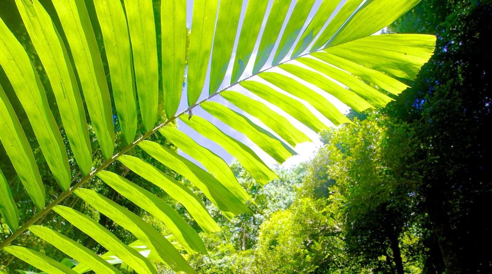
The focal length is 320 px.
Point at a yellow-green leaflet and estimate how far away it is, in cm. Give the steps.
Position in the image: (392, 52)
Endpoints: (323, 50), (432, 53)
Size in pixels = √((432 - 323)² + (53 - 50)²) = 109 px
Actual size ≈ 26.1 cm
Depth = focal length · actual size / size in pixels = 320 · 26.1 / 109 = 76.6 cm
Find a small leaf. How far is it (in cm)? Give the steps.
Position in the image: (156, 210)
Endpoints: (102, 170), (206, 250)
Size in pixels = √((206 - 102)² + (250 - 170)²) = 131 px
Actual size ≈ 32.1 cm
Depth = focal length · actual size / size in pixels = 320 · 32.1 / 131 = 78.4 cm
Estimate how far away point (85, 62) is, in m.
0.676
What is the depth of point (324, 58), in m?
0.810
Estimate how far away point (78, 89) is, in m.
0.711
